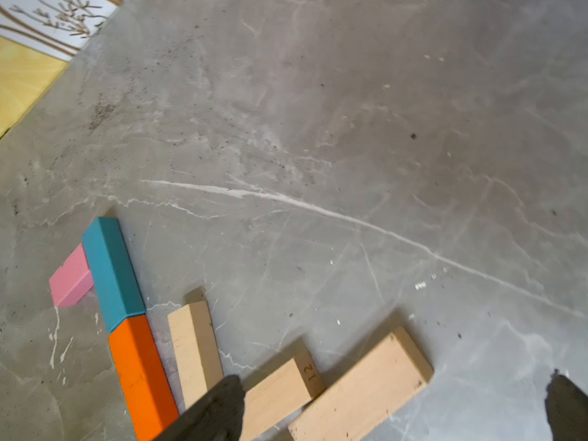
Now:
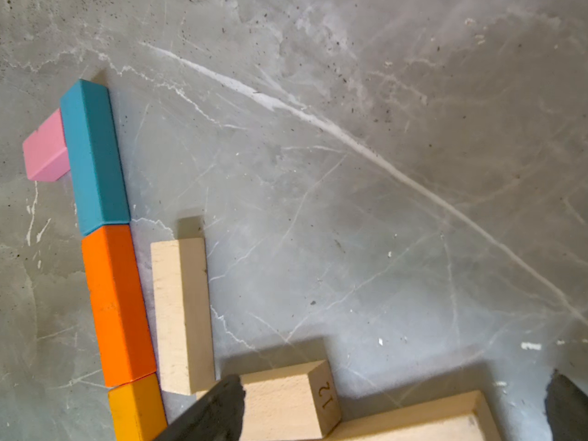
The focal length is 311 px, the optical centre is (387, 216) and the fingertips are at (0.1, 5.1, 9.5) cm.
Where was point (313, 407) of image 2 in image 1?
[301, 380]
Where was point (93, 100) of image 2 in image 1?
[108, 229]
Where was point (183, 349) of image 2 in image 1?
[203, 384]
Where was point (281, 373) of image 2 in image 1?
[276, 370]
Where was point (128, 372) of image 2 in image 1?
[159, 426]
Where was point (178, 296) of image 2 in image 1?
[193, 346]
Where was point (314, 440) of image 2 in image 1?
[306, 404]
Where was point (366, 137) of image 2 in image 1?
[302, 195]
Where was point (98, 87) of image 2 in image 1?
[110, 219]
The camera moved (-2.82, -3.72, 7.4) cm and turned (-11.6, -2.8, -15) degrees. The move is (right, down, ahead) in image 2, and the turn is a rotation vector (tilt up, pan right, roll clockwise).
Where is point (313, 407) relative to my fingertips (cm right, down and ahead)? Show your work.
Match in image 1: (301, 380)
Lens distortion: small
Without the rotation = (301, 380) rotated by (11.6, 2.8, 15) degrees = (294, 283)
Parallax in y = 283 - 407 = -124 px
Pixels from centre = 283 - 216 = 67 px
Depth = (focal length * move down - pixels from centre * move ahead) / parallax = (311 * (-3.72) - 67 * 7.4) / (-124) = (-1156.92 - 495.8) / (-124) = -1652.72 / (-124) = 13.3 cm
Right of the camera: about -3.2 cm
Down from the camera: about 7.6 cm
Offset = (right, down, depth) - fingertips = (-3.2, 7.6, 13.3) - (0.1, 5.1, 9.5) = (-3.3, 2.5, 3.8) cm
Between the fingers? no
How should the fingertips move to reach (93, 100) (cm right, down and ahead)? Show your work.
Match in image 1: (108, 229)
Lens distortion: small
Without the rotation = (108, 229) rotated by (11.6, 2.8, 15) degrees = (139, 96)
Parallax in x = 139 - 93 = 46 px
Pixels from centre = 139 - 387 = -248 px
Depth = (focal length * move right - pixels from centre * move ahead) / parallax = (311 * (-2.82) - (-248) * 7.4) / 46 = (-877.02 - (-1835.2)) / 46 = 958.18 / 46 = 20.8 cm
Right of the camera: about -19.8 cm
Down from the camera: about -7.3 cm
Offset = (right, down, depth) - fingertips = (-19.8, -7.3, 20.8) - (0.1, 5.1, 9.5) = (-19.9, -12.4, 11.3) cm
Between the fingers? no
